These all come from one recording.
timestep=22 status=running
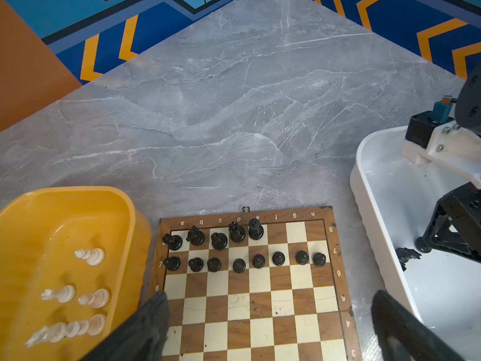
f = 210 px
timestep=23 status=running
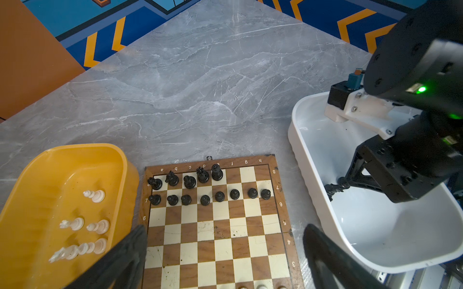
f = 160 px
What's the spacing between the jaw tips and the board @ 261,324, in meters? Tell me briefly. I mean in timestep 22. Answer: The board @ 261,324 lies roughly 0.174 metres from the fingertips.
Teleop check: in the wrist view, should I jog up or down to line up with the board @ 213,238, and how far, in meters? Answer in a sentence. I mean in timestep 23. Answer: The up/down move of the end effector in its own frame that lines it up with the board @ 213,238 is 0.145 metres down.
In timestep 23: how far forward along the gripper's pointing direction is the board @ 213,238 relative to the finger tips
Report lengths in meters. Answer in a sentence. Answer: Depth-wise, along the approach, the board @ 213,238 lies in front of the fingers by 0.097 metres.
